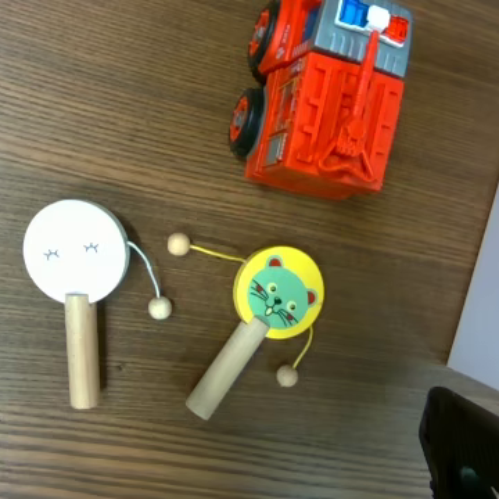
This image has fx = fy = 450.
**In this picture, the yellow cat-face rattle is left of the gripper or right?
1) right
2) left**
1

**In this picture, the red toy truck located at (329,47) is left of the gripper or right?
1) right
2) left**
1

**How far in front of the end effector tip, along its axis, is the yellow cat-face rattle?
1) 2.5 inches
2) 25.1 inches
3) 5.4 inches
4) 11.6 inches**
3

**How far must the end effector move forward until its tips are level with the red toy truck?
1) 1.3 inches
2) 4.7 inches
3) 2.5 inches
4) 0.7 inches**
2

